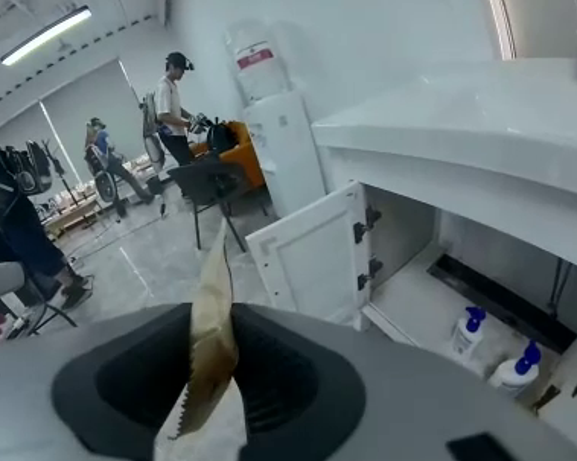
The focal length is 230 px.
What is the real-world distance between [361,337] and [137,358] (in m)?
0.081

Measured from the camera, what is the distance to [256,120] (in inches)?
49.80

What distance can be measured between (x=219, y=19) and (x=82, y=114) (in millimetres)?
3080

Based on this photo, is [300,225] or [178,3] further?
[178,3]

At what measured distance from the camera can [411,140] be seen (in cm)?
33.3

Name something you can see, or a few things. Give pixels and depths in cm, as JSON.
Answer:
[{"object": "packet", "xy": [207, 346], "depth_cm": 9.5}]

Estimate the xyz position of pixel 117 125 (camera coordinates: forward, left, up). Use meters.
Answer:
(2.930, 2.848, 1.758)

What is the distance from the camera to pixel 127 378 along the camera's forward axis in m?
0.060

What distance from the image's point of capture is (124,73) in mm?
2611

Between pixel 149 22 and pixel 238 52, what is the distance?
3424 mm

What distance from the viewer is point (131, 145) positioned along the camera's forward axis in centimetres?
320.0

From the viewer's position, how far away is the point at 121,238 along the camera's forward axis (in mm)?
2264

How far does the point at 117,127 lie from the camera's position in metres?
2.940

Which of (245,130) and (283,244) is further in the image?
(245,130)

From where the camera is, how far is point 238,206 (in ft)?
7.194

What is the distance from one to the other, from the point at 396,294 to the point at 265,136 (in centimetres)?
102.3

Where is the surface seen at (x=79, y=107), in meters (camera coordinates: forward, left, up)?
(2.423, 3.378, 1.994)

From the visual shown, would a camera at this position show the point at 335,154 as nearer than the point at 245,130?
Yes
